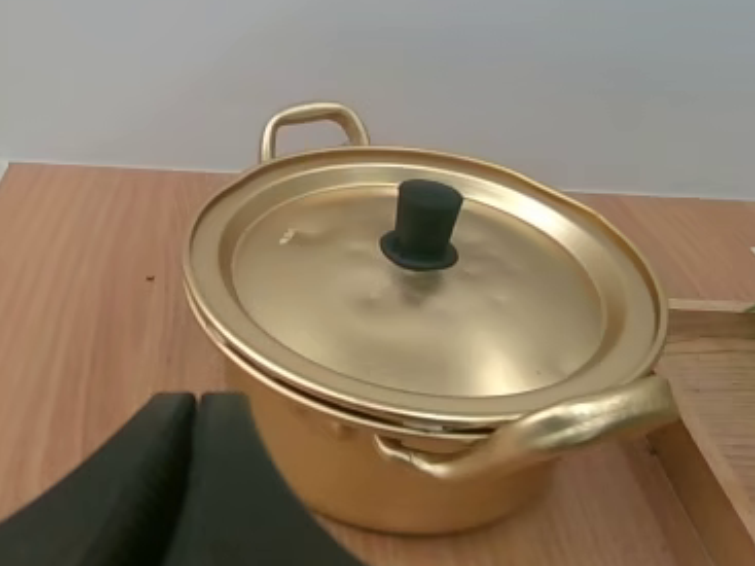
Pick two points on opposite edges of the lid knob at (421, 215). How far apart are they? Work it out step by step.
True size ≈ 3.2 cm
Edges: (417, 270), (424, 180)
Size in pixels = √((424 − 417)² + (270 − 180)²) = 90 px
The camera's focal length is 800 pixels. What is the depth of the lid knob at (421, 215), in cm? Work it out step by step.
Distance = focal length × true size ÷ size in pixels = 800 × 3.2 ÷ 90 = 28.4 cm
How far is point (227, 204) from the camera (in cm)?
31.4
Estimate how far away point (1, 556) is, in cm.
7.0
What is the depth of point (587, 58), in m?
0.46
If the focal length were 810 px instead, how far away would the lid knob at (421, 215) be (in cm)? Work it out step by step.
Distance = focal length × true size ÷ size in pixels = 810 × 3.2 ÷ 90 = 28.8 cm
